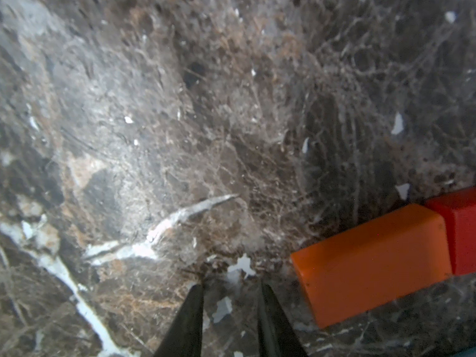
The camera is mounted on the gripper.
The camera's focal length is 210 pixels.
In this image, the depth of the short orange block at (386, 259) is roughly 8.6 cm.
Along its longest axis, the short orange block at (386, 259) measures 6.1 cm.
